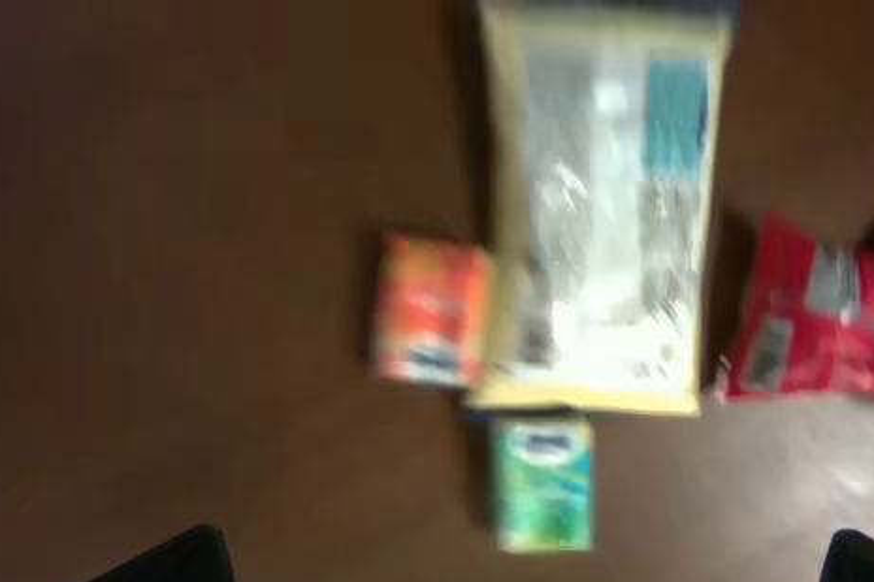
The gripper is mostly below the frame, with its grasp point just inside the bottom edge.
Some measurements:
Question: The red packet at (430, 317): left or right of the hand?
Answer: left

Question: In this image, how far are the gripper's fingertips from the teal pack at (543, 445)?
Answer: 25.7 cm

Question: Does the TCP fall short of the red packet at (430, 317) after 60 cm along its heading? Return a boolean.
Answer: false

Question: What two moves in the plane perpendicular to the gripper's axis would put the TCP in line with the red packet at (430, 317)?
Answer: 5.2 cm to the left; 5.7 cm down

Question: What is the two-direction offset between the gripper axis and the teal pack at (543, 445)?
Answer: 1.0 cm to the right; 13.0 cm down

